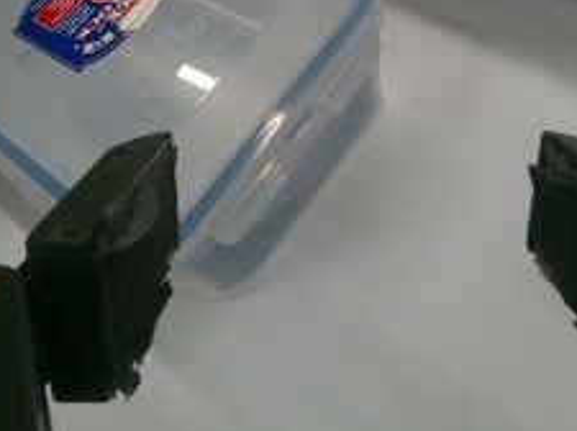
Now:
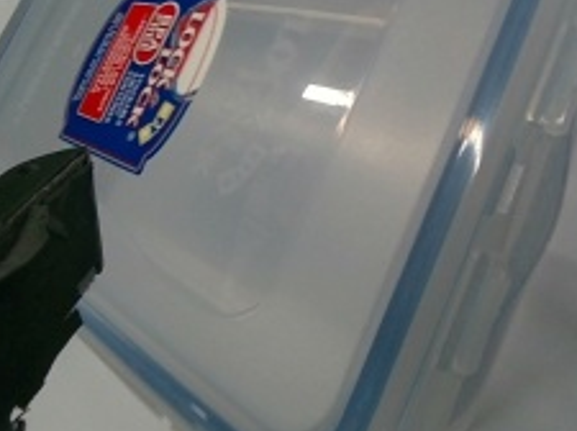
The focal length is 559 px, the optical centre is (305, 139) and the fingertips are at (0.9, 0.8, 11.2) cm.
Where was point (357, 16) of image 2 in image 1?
[247, 19]
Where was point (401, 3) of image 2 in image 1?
[275, 19]
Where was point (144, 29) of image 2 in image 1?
out of view
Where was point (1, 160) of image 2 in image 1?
out of view
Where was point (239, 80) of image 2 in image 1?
[165, 33]
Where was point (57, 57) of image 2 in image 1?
out of view
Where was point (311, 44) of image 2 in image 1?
[215, 27]
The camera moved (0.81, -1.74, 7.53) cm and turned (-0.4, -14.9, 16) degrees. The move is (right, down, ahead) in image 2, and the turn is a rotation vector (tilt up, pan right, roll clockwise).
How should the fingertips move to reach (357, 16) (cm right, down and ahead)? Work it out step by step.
In image 1: (247, 19)
Lens distortion: small
Without the rotation = (247, 19) rotated by (0.4, 14.9, -16) degrees = (360, 15)
Disparity in x = 360 − 357 = 3 px, too small to triangulate
Estimated depth ≈ 11.4 cm
Right of the camera = (x − centre x) × depth / focal length = (357 − 305) × 11.4 / 559 = 1.1 cm
Down from the camera = (y − centre y) × depth / focal length = (16 − 139) × 11.4 / 559 = -2.5 cm
From the fingertips = (right, down, depth) − fingertips = (1.1, -2.5, 11.4) − (0.9, 0.8, 11.2) = (0.2, -3.3, 0.2) cm
Between the fingers? no
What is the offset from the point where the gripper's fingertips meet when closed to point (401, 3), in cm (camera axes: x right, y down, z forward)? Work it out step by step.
In image 1: (275, 19)
Lens distortion: small
Without the rotation = (275, 19) rotated by (0.4, 14.9, -16) degrees = (387, 6)
Disparity in x = 387 − 401 = -14 px
Pixels from centre = 387 − 305 = 82 px
Depth = (focal length × move right − pixels from centre × move ahead) / disparity = (559 × 0.81 − 82 × 7.53) / (-14) = (452.79 − 617.46) / (-14) = -164.67 / (-14) = 11.8 cm
Right of the camera = (x − centre x) × depth / focal length = (401 − 305) × 11.8 / 559 = 2.0 cm
Down from the camera = (y − centre y) × depth / focal length = (3 − 139) × 11.8 / 559 = -2.9 cm
From the fingertips = (right, down, depth) − fingertips = (2.0, -2.9, 11.8) − (0.9, 0.8, 11.2) = (1.1, -3.7, 0.6) cm
Between the fingers? no
